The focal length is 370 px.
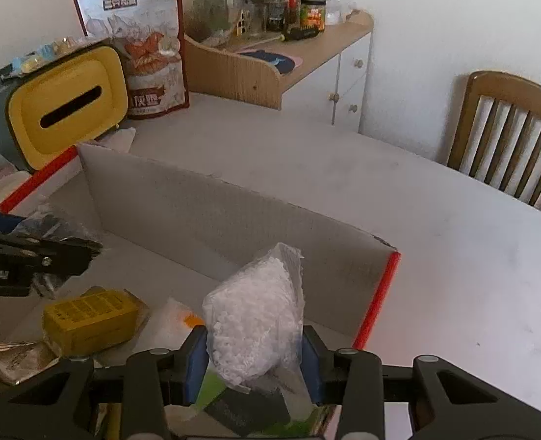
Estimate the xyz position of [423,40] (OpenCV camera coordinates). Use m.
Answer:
(0.434, -0.514, 0.891)

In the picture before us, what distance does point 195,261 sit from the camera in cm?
31.1

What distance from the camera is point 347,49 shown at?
0.80 m

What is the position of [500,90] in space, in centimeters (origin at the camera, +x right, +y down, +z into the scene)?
(57.6, -33.3, 75.1)

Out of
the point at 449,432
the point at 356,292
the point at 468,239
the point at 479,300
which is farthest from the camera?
the point at 468,239

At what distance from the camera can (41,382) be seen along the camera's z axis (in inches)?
2.63

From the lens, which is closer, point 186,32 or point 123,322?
point 123,322

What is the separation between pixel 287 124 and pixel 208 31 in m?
0.32

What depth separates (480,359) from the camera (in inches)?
10.20

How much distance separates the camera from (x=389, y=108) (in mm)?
1083

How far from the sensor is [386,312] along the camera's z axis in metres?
0.30

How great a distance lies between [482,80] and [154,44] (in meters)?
0.75

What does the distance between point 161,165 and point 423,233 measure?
0.880ft

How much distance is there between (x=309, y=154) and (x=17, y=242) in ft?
1.23

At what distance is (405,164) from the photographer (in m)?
0.45

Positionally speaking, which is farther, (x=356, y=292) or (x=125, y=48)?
(x=125, y=48)

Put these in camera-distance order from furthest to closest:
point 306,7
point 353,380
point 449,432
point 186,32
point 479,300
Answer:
point 306,7, point 186,32, point 479,300, point 353,380, point 449,432

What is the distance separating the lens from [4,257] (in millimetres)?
113

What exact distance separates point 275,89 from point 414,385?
1.742ft

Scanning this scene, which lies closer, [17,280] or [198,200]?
[17,280]

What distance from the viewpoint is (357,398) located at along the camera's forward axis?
0.227 ft

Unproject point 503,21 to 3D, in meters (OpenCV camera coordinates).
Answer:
(0.624, -0.538, 0.726)

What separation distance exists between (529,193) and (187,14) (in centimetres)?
100.7
